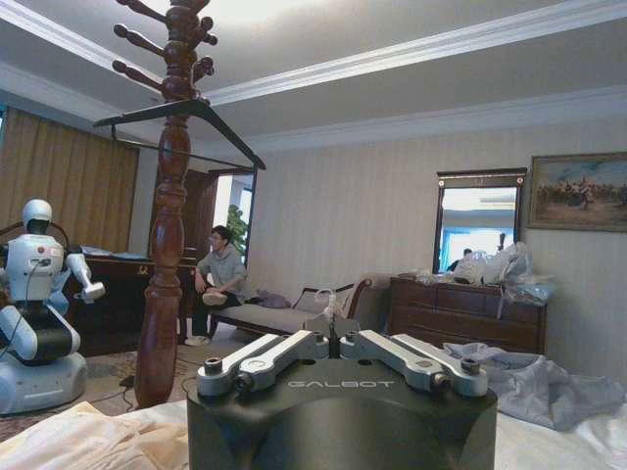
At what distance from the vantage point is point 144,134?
481.7 cm

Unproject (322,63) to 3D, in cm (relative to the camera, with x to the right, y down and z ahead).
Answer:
(11.4, -146.2, 319.5)

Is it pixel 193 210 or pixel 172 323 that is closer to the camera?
pixel 172 323

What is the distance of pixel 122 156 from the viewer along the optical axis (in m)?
5.285

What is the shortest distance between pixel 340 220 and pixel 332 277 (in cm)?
62.7

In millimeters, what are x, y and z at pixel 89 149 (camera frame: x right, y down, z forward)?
(-2830, -1142, 4906)

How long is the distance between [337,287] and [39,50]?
338.3 cm

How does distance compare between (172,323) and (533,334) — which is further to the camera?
(533,334)

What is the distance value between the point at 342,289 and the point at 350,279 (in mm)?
146

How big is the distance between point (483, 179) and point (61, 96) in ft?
13.828

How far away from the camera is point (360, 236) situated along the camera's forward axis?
13.323 ft

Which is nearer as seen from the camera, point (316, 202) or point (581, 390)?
point (581, 390)

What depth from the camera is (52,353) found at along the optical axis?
2036mm

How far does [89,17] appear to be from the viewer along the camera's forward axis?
2.800m

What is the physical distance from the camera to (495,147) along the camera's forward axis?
340.0 cm

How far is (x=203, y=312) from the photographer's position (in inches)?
153.75

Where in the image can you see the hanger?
(225, 132)

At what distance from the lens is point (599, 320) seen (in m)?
2.855
